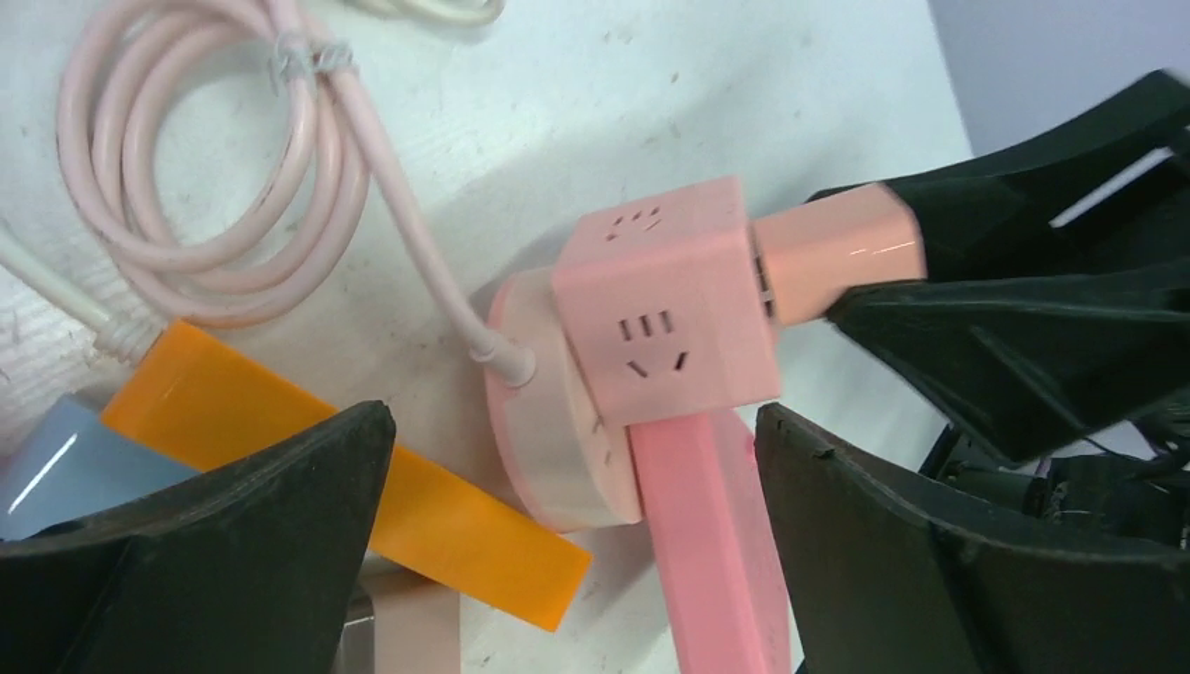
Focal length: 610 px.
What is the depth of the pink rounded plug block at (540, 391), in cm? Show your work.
Physical size ~ 8.4 cm
Endpoints: (498, 295), (600, 527)
Apparent size = sqrt((600 - 498)**2 + (527 - 295)**2) = 253 px
Distance from the camera = focal length * physical size / apparent size = 610 * 8.4 / 253 = 20.3 cm
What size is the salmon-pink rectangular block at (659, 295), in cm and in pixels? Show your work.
Physical size ~ 7.3 cm
Endpoints: (639, 200), (685, 415)
Apparent size = sqrt((685 - 639)**2 + (415 - 200)**2) = 220 px
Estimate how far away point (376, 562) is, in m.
0.213
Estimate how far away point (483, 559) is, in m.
0.202
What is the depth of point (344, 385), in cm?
22.2
